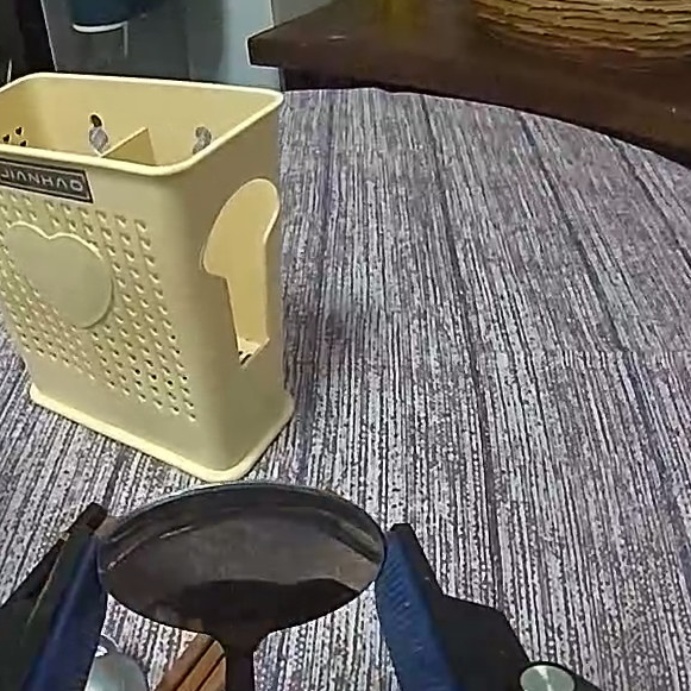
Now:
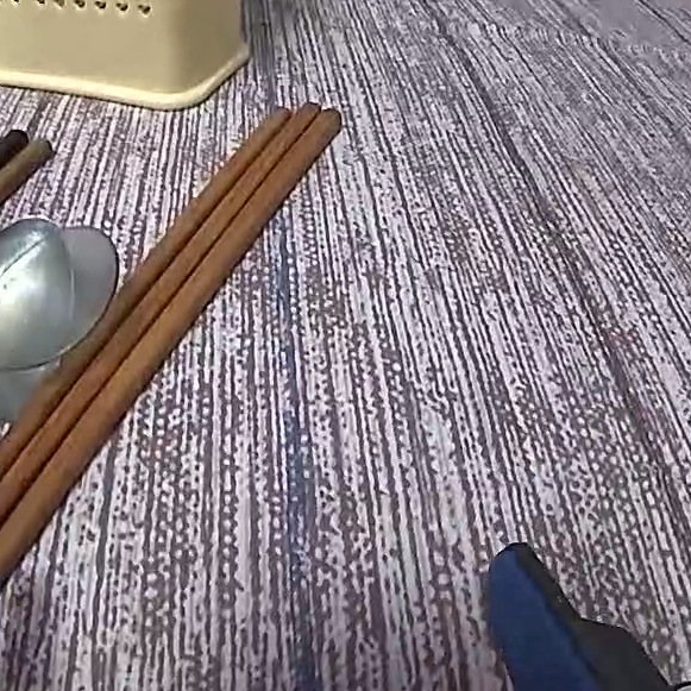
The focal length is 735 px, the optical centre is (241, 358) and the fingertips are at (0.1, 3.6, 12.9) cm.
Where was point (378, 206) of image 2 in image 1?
[360, 610]
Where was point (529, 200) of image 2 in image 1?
[490, 597]
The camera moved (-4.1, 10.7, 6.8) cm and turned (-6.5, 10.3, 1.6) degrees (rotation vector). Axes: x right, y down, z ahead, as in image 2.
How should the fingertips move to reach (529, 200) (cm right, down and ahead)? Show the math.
Same point in image 1: (490, 597)
Lens distortion: too large to triangulate
Estimated depth ≈ 21.2 cm
Right of the camera ≈ 9.0 cm
Down from the camera ≈ -4.9 cm
Offset = (right, down, depth) - fingertips = (9.0, -4.9, 21.2) - (0.1, 3.6, 12.9) = (8.9, -8.5, 8.3) cm
Between the fingers? no
